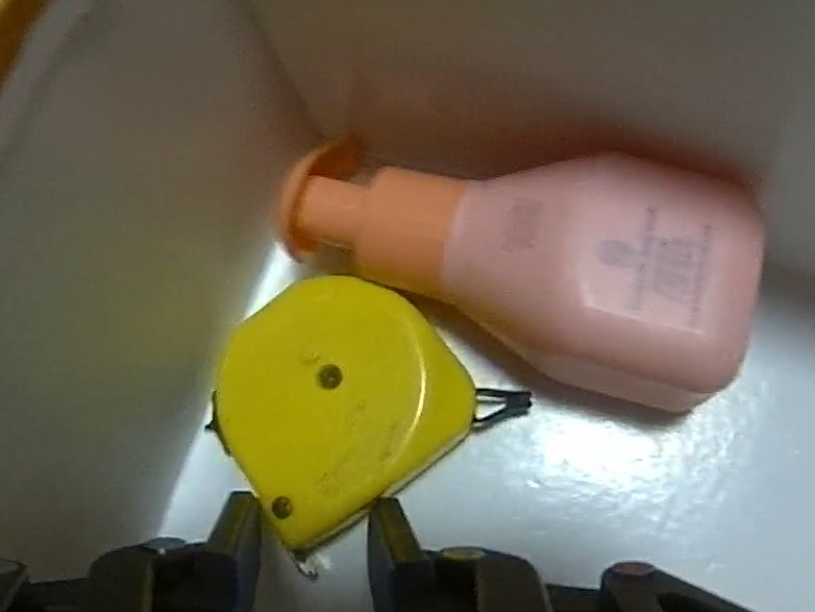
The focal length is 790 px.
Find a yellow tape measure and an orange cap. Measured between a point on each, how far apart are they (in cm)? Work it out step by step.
Yellow tape measure: pixel (341, 400), depth ≈ 16.6 cm
Orange cap: pixel (410, 226), depth ≈ 16.1 cm
Difference in the image plane ≈ 3.9 cm
Depth difference = 16.6 − 16.1 = 0.5 cm
Distance = √(difference in the image plane² + depth difference²) = √(3.9² + 0.5²) = 3.9 cm
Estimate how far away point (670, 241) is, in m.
0.14
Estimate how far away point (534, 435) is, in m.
0.17
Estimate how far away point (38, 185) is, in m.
0.11
